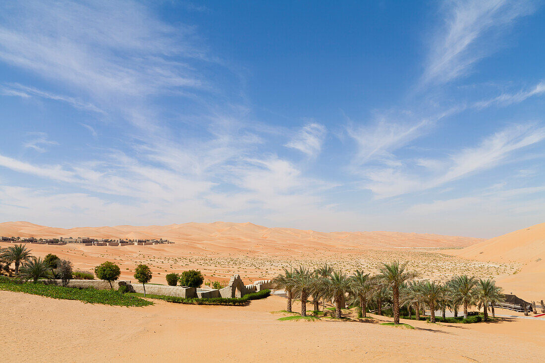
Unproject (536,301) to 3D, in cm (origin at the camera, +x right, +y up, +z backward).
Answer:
(3133, -1430, -3806)

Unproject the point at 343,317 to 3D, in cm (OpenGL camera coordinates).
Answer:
(594, -1134, -2677)

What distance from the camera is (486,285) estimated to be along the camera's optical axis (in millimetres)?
29531

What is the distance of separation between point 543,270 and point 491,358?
5038cm

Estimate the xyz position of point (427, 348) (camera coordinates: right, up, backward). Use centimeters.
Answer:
(730, -785, -1506)

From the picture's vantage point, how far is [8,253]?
115ft

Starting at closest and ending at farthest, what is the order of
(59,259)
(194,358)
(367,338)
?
1. (194,358)
2. (367,338)
3. (59,259)

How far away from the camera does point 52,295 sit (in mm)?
23922

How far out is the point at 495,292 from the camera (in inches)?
1171

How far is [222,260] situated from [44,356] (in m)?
58.3

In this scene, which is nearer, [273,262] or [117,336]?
[117,336]

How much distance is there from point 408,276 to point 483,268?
53248mm

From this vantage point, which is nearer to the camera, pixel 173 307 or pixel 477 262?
pixel 173 307

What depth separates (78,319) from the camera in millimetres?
18719

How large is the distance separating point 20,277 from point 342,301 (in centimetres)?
3146

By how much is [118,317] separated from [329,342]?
45.1 feet

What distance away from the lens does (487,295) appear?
29.3m

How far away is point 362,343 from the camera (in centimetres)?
1478

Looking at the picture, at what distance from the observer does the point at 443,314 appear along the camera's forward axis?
96.1ft

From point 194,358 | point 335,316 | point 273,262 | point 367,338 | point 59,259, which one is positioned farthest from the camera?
point 273,262

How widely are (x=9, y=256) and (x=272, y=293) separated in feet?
96.4

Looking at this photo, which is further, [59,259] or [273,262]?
[273,262]

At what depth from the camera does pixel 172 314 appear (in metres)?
23.6
